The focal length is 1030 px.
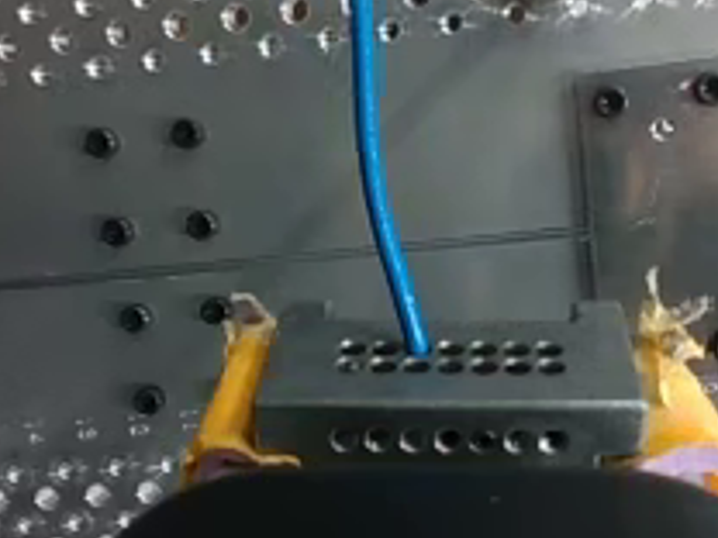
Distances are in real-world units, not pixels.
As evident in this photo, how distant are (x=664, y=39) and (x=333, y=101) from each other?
0.11 meters

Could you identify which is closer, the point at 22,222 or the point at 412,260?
the point at 412,260

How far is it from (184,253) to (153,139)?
40 millimetres

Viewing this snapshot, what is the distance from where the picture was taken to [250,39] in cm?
34.4

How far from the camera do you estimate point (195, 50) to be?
1.145 ft

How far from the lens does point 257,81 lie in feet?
1.14

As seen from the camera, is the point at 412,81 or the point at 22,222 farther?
the point at 22,222

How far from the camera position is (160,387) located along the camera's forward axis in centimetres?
37.5

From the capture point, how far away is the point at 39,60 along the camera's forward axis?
1.188 feet

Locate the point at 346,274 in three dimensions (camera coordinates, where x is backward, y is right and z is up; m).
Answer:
(-0.351, -0.004, -0.002)

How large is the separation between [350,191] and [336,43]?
0.05 meters

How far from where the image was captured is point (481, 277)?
34.1 cm

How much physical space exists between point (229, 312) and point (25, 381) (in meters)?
0.08

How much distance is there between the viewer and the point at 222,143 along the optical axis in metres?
0.35

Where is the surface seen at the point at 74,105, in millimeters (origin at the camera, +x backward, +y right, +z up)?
(-362, -96, 55)

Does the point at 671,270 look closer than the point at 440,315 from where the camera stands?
Yes

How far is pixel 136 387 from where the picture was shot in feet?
1.24

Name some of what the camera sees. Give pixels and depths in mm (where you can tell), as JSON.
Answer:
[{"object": "small screwed-down plate", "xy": [667, 170], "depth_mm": 318}, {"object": "grey connector", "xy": [460, 408]}, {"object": "blue cable", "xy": [367, 136]}]
